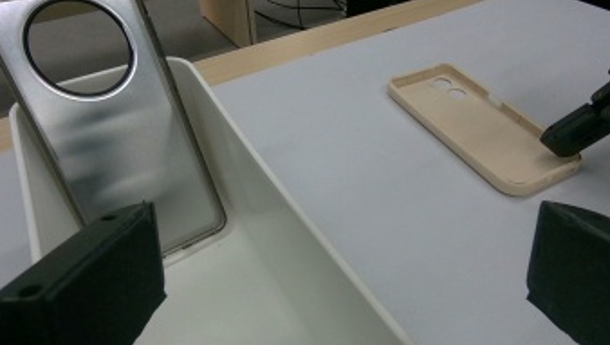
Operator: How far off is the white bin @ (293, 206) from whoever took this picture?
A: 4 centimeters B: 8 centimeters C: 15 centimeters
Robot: C
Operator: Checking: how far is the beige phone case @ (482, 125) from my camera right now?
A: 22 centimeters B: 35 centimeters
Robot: B
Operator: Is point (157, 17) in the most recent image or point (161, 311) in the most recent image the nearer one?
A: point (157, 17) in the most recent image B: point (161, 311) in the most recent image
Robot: B
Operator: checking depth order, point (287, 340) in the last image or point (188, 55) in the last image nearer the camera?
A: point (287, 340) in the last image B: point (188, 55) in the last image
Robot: A
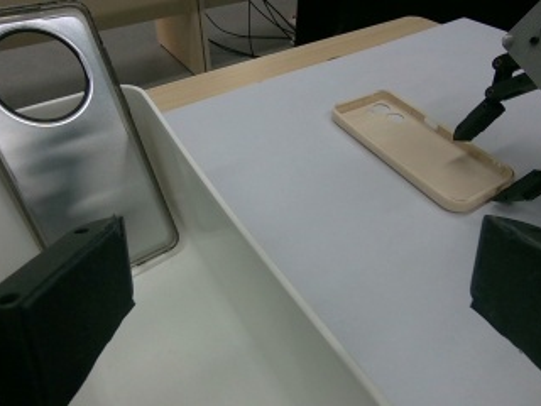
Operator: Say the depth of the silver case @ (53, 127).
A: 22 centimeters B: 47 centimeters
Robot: A
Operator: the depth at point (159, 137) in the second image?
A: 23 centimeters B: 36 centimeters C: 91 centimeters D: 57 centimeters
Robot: A
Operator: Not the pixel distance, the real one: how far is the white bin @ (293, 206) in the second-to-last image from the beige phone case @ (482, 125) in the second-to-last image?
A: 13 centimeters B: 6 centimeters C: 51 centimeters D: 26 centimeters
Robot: D
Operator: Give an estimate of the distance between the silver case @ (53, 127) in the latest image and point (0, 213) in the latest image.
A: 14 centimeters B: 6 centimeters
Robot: B
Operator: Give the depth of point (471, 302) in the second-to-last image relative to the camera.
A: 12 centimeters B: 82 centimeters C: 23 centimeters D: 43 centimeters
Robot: C
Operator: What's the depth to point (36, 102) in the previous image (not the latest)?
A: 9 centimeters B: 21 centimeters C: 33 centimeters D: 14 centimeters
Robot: B
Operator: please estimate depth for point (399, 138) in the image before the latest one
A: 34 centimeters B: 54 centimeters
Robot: A
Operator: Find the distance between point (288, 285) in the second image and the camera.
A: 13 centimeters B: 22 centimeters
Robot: A
